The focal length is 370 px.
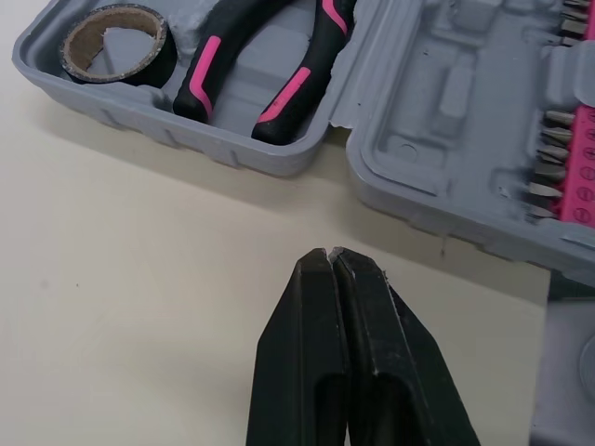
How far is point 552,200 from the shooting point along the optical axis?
118 millimetres

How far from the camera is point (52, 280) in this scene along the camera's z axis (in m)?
0.124

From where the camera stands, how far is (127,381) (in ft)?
0.363

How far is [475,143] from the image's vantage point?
0.131m

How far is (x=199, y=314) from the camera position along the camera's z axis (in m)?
0.119

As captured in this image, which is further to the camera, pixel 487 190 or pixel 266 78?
pixel 266 78

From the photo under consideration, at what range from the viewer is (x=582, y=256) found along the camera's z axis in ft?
0.341

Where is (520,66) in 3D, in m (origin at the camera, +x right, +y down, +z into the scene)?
(0.087, -0.063, 0.143)

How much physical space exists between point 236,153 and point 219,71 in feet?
0.122

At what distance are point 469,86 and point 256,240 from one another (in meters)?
0.100

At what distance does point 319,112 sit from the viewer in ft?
0.413

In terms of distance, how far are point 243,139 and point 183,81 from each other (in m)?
0.037

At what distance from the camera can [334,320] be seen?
0.065 meters

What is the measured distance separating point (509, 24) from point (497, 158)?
0.067 m

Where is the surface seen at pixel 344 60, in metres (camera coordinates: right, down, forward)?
(0.017, -0.061, 0.135)

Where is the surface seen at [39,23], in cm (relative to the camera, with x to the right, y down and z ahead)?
(-9.8, -7.6, 13.6)

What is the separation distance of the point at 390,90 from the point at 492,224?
0.188 ft

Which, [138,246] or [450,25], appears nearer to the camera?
[138,246]

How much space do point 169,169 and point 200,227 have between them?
0.028 metres

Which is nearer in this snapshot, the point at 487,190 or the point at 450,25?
the point at 487,190

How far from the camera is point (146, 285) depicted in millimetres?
123
